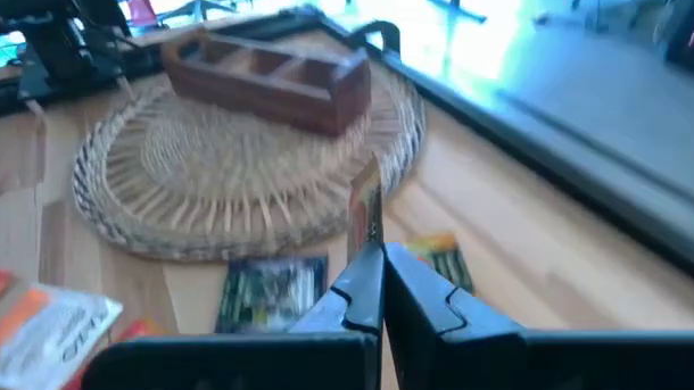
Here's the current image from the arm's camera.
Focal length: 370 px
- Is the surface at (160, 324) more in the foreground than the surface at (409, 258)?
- no
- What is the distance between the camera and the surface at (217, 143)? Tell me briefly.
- 392 millimeters from the camera.
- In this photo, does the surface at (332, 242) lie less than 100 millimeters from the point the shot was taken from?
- no
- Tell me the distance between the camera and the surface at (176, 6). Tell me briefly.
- Roughly 2833 millimeters from the viewpoint.
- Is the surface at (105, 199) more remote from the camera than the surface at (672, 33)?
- no
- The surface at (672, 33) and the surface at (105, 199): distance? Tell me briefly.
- Straight line: 2957 millimeters.
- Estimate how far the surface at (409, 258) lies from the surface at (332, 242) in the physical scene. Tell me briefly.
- I get 206 millimeters.
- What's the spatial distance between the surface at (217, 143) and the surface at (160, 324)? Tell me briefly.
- Best guess: 200 millimeters.
